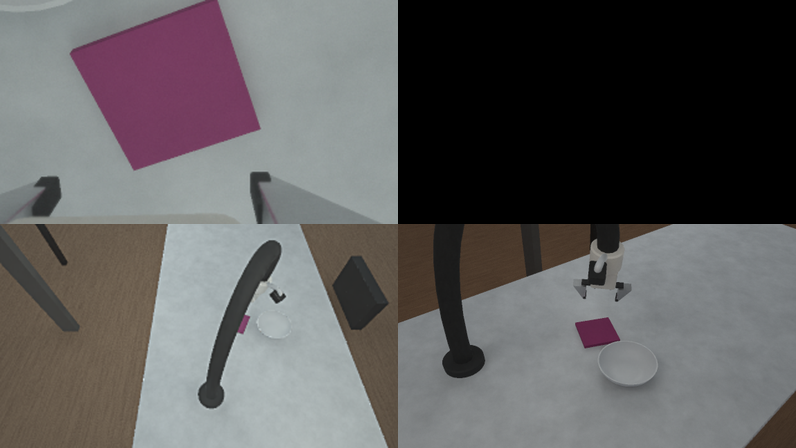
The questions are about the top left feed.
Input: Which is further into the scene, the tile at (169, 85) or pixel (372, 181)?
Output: pixel (372, 181)
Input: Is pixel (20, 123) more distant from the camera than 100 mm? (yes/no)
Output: yes
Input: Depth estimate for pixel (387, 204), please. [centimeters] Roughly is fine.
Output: 33 cm
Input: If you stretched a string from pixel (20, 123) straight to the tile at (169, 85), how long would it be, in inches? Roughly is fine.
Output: 4 in
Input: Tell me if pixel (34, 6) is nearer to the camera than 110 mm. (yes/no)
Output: no
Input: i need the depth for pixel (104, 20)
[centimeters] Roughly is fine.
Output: 24 cm
